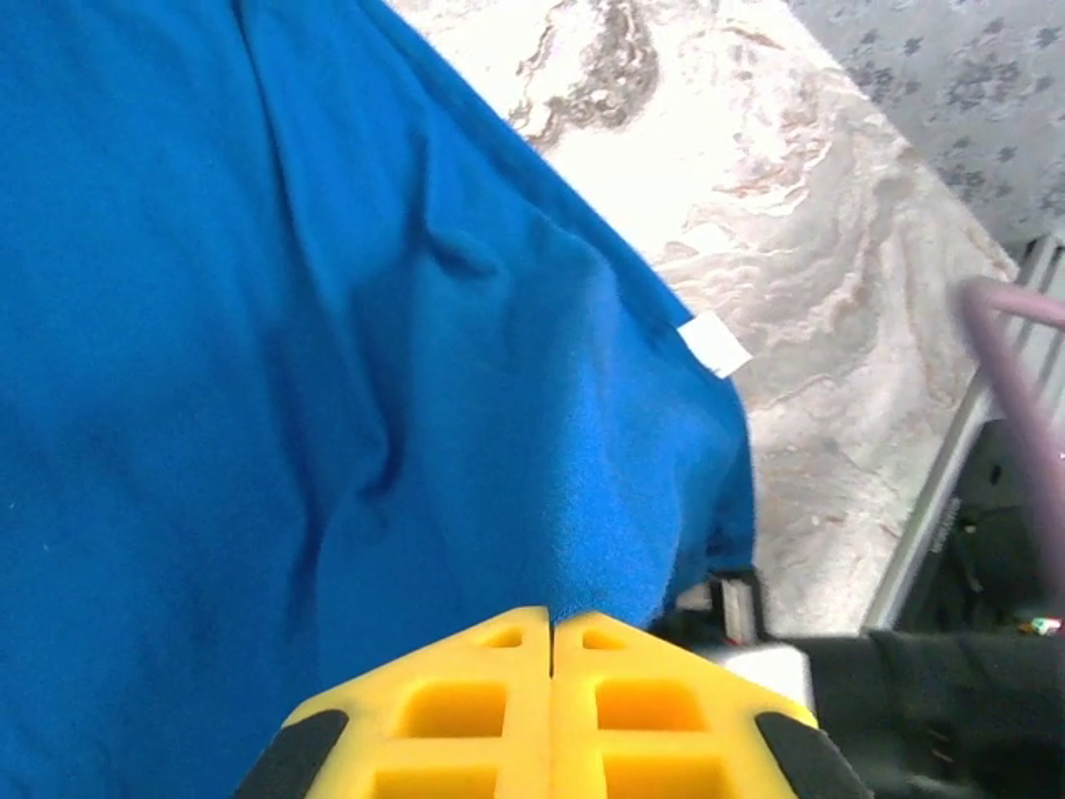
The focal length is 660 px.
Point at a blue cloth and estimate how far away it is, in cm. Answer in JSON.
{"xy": [300, 383], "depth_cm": 26.1}
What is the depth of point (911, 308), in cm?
43.8
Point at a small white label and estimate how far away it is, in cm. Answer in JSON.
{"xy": [716, 345], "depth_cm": 31.5}
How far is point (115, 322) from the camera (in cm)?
24.0
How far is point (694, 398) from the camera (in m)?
0.302
